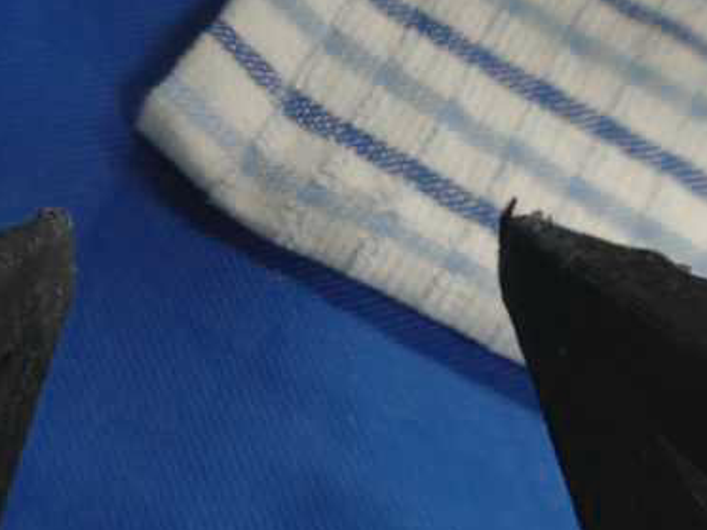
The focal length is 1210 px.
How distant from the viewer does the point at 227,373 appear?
192mm

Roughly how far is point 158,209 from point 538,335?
0.078 m

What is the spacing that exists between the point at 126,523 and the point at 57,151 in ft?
0.203

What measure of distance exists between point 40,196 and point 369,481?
0.070m

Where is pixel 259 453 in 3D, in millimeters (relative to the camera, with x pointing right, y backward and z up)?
(-15, -189, -29)

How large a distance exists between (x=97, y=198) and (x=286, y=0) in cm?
4.9

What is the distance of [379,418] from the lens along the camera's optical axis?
0.194m

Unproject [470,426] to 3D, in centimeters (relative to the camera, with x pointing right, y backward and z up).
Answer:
(1.8, -19.7, -2.6)

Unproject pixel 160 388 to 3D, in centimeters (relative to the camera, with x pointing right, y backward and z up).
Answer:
(-3.0, -18.9, -1.9)

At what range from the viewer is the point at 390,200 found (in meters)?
0.205

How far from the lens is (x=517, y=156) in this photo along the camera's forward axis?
8.39 inches

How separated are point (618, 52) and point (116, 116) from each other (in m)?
0.092

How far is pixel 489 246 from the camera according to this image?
0.678 ft

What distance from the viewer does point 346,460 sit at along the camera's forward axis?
19.1 centimetres

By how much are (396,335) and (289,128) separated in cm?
3.9

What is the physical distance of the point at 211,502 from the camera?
185 millimetres

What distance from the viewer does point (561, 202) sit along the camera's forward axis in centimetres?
21.2

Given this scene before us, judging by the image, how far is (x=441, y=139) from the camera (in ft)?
0.693

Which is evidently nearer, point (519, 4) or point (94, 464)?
point (94, 464)
